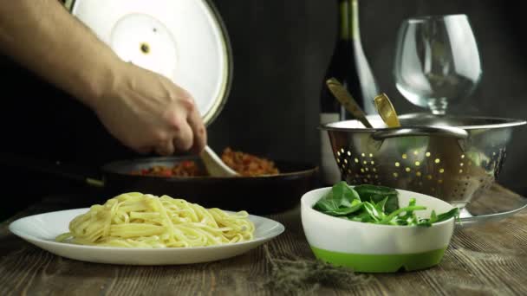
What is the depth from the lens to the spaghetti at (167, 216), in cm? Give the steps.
Opposite edges: (57, 236), (253, 236)
True size across the line of sight ≈ 20.4 cm
Size in pixels = 253 - 57 = 196 px
Focal length ≈ 1190 px
Distance from the camera = focal length * true size / size in pixels = 1190 * 20.4 / 196 = 123.9 cm
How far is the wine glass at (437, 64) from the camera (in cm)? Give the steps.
Opposite edges: (439, 15), (439, 114)
True size across the line of sight ≈ 12.6 cm
Size in pixels = 114 - 15 = 99 px
Distance from the camera = focal length * true size / size in pixels = 1190 * 12.6 / 99 = 151.5 cm
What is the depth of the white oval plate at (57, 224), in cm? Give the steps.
Opposite edges: (8, 226), (277, 236)
True size across the line of sight ≈ 26.8 cm
Size in pixels = sqrt((277 - 8)^2 + (236 - 226)^2) = 269 px
Distance from the camera = focal length * true size / size in pixels = 1190 * 26.8 / 269 = 118.6 cm
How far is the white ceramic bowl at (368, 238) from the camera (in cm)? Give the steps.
Opposite edges: (302, 227), (454, 231)
True size across the line of sight ≈ 14.8 cm
Size in pixels = sqrt((454 - 302)^2 + (231 - 227)^2) = 152 px
Distance from the camera = focal length * true size / size in pixels = 1190 * 14.8 / 152 = 115.9 cm
